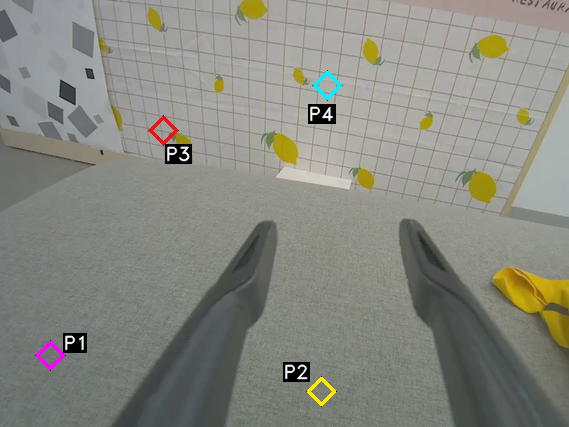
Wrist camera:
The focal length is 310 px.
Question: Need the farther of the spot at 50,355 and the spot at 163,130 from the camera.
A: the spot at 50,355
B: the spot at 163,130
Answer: B

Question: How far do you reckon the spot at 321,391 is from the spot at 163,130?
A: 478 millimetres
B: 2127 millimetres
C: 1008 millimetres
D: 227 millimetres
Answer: C

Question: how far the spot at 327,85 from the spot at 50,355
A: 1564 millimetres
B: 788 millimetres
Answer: B

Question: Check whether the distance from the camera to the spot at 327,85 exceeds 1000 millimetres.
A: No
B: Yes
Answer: A

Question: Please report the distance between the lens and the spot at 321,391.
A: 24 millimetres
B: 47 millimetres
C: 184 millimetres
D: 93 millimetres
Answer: C

